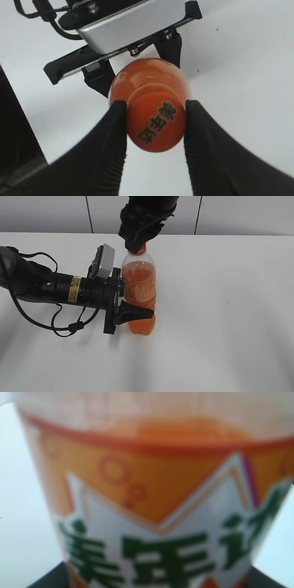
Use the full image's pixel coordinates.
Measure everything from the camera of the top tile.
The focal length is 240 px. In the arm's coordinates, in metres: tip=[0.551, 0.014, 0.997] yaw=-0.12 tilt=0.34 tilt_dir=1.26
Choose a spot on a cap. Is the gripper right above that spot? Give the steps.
Cap: pixel (155, 124)
Spot straight below the gripper: (157, 119)
Gap right in the image ≈ -0.001 m
Gap up in the image ≈ 0.001 m
Image right, in the arm's axes = (cos(yaw), sin(yaw)) = (cos(-0.12), sin(-0.12)) = (0.993, -0.120)
Image up, in the arm's axes = (-sin(yaw), cos(yaw)) = (0.120, 0.993)
Move = gap right * image right + gap up * image up = -0.001 * (0.993, -0.120) + 0.001 * (0.120, 0.993) = (-0.001, 0.001) m
New position = tip + move = (0.551, 0.014) + (-0.001, 0.001) = (0.550, 0.015) m
Distance to move = sqrt((-0.001)^2 + 0.001^2) = 0.001 m
Lined up (within 0.02 m)? 0.001 < 0.02, so yes
